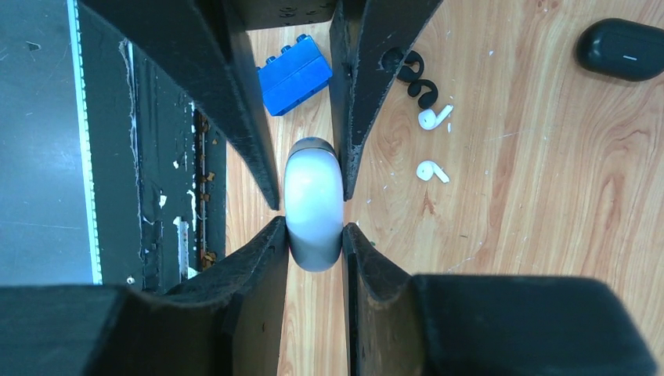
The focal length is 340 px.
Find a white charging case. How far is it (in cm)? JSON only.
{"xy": [313, 184], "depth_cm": 12.1}
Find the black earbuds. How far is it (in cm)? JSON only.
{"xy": [427, 97], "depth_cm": 28.9}
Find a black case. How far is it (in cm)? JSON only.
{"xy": [622, 48], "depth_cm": 25.2}
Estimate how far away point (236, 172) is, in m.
0.340
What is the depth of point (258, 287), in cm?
8.3
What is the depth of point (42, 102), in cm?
34.9
